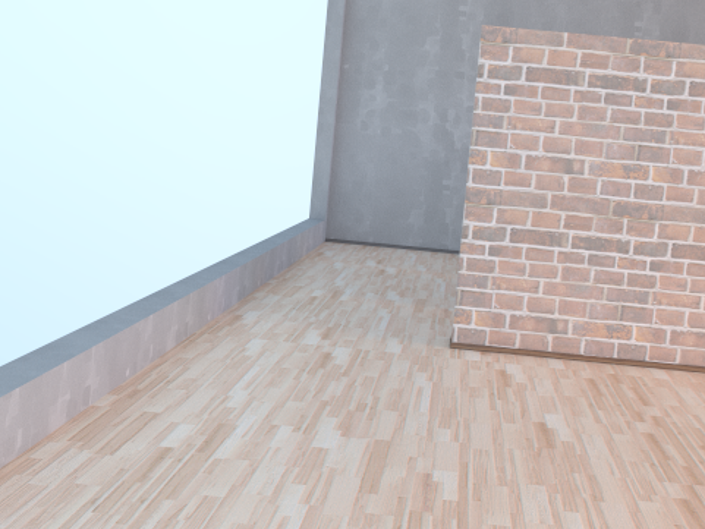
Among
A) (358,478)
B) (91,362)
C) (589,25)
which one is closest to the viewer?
(358,478)

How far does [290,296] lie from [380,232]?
2753mm

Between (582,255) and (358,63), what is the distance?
3891 millimetres

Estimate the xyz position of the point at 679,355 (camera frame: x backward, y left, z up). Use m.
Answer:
(-4.21, -1.07, -0.30)

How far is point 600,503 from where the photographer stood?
99.3 inches

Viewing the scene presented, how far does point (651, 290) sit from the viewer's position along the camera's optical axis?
165 inches

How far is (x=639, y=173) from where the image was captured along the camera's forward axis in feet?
13.7

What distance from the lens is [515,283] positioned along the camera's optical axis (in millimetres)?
4232

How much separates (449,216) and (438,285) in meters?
1.82

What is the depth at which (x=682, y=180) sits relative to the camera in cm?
415

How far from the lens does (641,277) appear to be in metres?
4.20

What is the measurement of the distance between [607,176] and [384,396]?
125 cm

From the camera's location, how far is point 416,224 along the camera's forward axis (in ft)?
25.9

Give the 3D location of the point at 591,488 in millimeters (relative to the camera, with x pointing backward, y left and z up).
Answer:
(-2630, -486, -456)

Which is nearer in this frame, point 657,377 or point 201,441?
point 201,441

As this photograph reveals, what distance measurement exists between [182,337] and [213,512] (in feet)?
5.68

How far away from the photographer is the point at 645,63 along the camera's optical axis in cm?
413

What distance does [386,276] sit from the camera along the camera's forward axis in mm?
6287

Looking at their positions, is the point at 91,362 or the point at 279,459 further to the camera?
the point at 91,362

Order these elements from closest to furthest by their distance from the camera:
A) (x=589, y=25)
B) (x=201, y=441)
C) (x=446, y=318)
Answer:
(x=201, y=441)
(x=446, y=318)
(x=589, y=25)

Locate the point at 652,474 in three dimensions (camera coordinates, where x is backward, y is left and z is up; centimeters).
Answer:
(-279, -65, -45)

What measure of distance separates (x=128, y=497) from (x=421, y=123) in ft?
18.8
